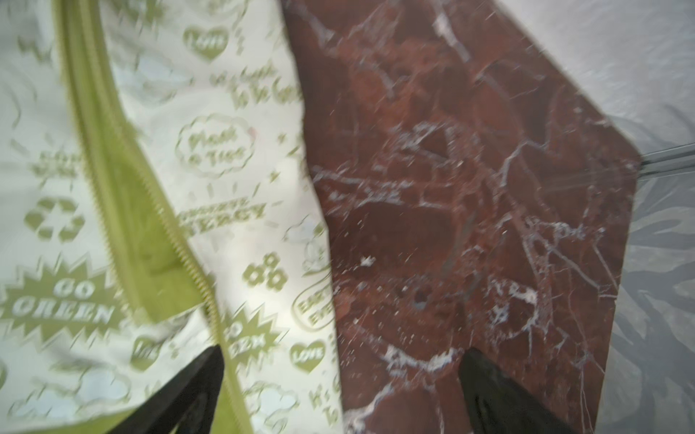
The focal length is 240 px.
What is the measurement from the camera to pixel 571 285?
34.3 cm

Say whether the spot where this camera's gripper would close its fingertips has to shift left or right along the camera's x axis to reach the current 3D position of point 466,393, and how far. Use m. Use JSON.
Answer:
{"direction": "right", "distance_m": 0.048}

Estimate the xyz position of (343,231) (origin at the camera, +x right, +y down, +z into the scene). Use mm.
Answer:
(5, 12, 240)

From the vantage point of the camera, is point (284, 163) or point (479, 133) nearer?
point (284, 163)

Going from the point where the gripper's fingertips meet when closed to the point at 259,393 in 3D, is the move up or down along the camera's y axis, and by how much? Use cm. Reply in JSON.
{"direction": "down", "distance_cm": 8.0}

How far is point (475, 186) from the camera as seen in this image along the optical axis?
0.986ft

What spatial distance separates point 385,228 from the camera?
256 millimetres

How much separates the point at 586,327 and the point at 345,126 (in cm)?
43.0

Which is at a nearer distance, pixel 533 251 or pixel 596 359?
pixel 533 251

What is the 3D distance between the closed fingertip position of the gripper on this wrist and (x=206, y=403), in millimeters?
46

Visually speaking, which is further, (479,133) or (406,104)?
(479,133)

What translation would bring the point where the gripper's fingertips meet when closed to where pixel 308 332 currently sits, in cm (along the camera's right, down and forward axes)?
(-2.4, 3.9, 10.9)

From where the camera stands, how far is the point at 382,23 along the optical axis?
0.908ft

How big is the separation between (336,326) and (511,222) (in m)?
0.258

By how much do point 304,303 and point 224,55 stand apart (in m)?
0.187

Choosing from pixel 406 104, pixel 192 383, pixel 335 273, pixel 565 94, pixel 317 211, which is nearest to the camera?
pixel 192 383

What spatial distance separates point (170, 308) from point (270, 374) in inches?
3.57

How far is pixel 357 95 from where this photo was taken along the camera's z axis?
258 millimetres

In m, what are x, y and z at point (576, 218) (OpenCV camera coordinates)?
(0.352, -0.001, 0.359)

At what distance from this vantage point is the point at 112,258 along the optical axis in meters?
0.157

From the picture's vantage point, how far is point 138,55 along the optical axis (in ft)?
0.496

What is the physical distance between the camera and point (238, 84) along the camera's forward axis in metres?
0.169

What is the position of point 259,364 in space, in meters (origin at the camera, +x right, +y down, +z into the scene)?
(-0.063, 0.109, 0.195)

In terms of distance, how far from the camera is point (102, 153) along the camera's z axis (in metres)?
0.146

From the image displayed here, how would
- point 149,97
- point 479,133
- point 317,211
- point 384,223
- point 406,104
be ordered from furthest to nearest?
point 479,133
point 406,104
point 384,223
point 317,211
point 149,97

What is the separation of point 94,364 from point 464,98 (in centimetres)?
42.7

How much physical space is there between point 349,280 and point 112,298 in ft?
0.605
